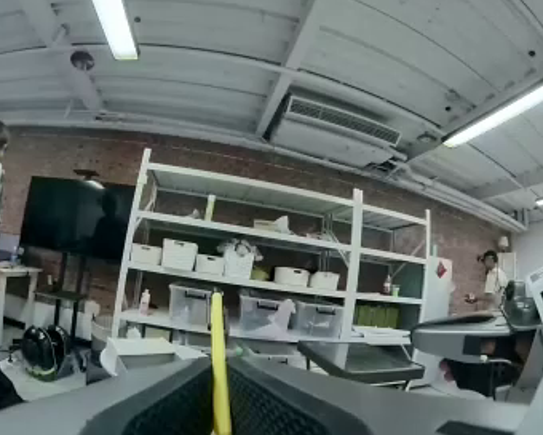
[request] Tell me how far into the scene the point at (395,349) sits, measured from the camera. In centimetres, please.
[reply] 240.9 centimetres
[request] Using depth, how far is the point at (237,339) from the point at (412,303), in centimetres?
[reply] 182.2 centimetres
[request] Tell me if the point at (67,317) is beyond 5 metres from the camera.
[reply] No
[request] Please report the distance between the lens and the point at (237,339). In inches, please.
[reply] 76.5 inches
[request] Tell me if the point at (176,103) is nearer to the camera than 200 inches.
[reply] Yes
